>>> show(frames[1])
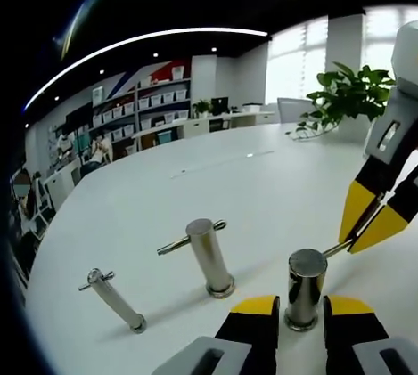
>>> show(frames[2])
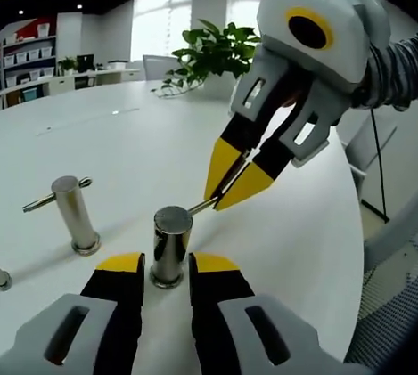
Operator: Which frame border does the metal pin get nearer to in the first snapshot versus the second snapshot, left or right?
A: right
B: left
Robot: A: right
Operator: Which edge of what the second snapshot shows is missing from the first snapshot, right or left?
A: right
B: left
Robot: A: right
